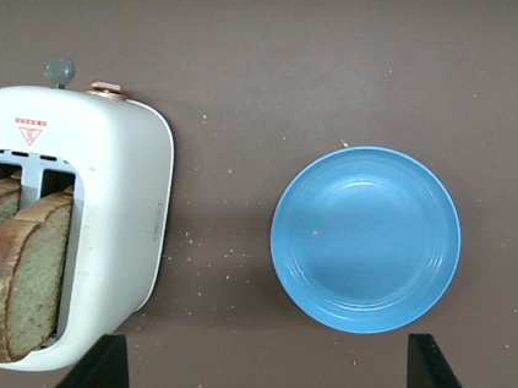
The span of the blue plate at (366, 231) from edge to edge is 19.8 centimetres.
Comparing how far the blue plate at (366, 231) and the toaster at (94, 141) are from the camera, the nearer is the toaster.
